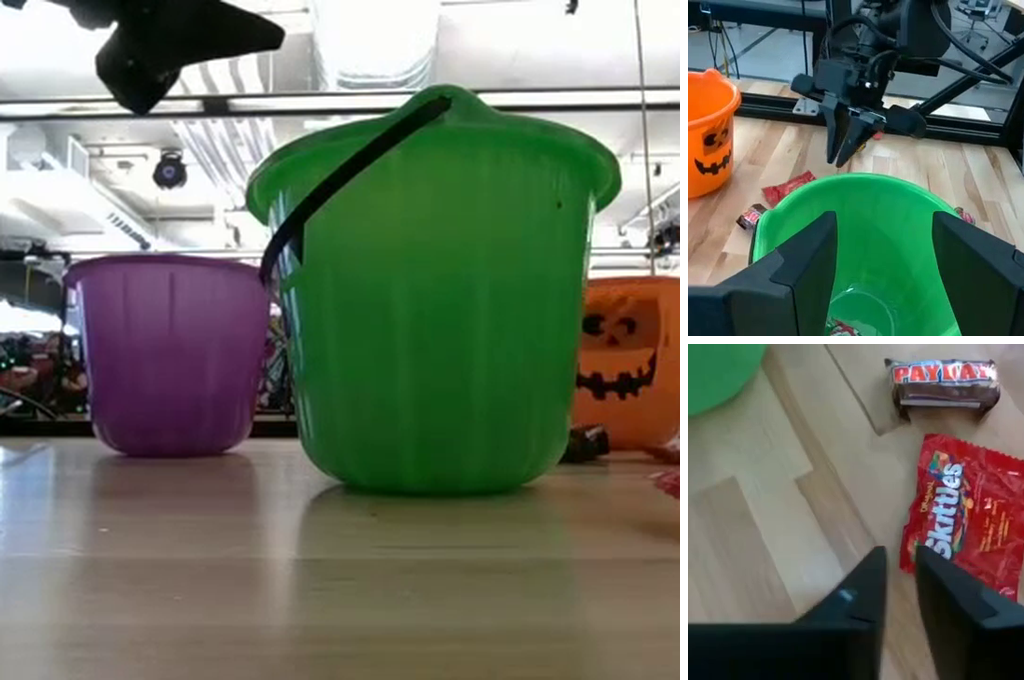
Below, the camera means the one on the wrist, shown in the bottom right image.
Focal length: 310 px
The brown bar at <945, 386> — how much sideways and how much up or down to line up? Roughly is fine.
It needs 3 centimeters right and 6 centimeters up.
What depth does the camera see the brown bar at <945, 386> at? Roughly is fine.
17 centimeters.
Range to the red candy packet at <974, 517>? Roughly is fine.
Maybe 16 centimeters.
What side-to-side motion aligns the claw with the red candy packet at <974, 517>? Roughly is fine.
4 centimeters right, approximately.
